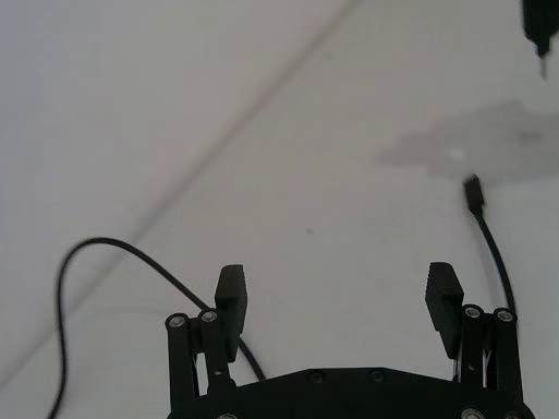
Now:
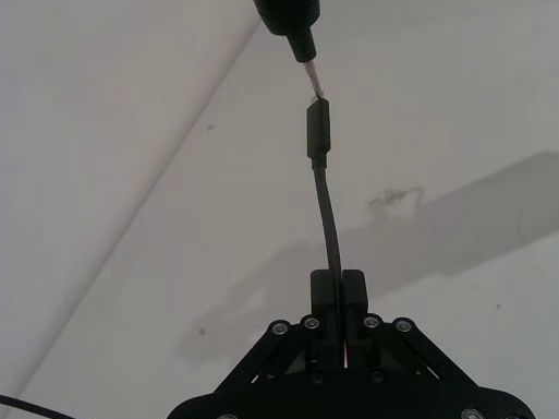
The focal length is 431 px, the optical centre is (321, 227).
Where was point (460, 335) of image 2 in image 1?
out of view
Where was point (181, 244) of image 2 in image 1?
[298, 156]
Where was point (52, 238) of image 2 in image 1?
[174, 130]
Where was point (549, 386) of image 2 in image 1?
out of view
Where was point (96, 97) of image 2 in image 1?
[234, 8]
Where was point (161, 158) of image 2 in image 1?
[275, 84]
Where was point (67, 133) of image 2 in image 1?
[204, 35]
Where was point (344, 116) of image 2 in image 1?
[476, 66]
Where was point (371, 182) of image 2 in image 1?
[503, 127]
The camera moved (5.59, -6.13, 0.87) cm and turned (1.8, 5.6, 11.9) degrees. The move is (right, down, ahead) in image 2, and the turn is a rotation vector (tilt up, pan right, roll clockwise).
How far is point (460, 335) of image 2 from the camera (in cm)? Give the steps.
In image 1: out of view, so can't triangulate
Estimated depth ≈ 25.6 cm
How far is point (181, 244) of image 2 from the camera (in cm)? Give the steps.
In image 1: (298, 156)
Lens distortion: small
With the camera's turn undone = (298, 156) rotated by (-1.8, -5.6, -11.9) degrees = (243, 180)
Shift in y = 180 − 244 = -64 px
Pixels from centre = 180 − 227 = -47 px
Depth = (focal length × move down − pixels from centre × move ahead) / shift = (431 × (-6.13) − (-47) × 0.87) / (-64) = (-2642.03 − (-40.89)) / (-64) = -2601.14 / (-64) = 40.6 cm
